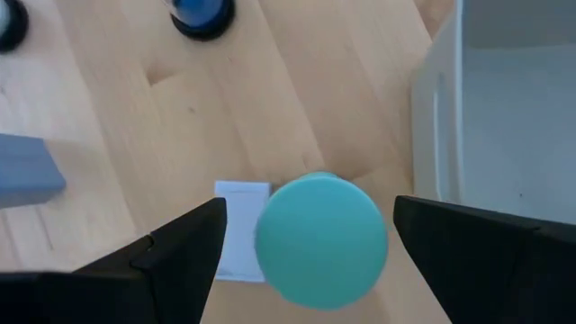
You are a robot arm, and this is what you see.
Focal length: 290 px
Operator: Do you think the spot at x=40, y=263 or the spot at x=472, y=205 is closer to the camera?
Robot: spot at x=472, y=205
Operator: How much distance separates the camera from the spot at x=41, y=52 in centimeters?
Robot: 22.0
Operator: is the camera less than 3cm away from the spot at x=507, y=283
(Y/N)
Robot: N
Operator: Can you tell how far the spot at x=372, y=172 is from the camera in centimeters?
Robot: 19.0
Operator: does the camera sit more than 9cm from the spot at x=109, y=102
(Y/N)
Robot: Y
Operator: How far is the spot at x=197, y=138 from where the picture was taken in centimeters?
Robot: 20.4
Operator: Could you tell me how far apart the spot at x=109, y=102 and the spot at x=507, y=283 really are in centimeters?
Robot: 24.2
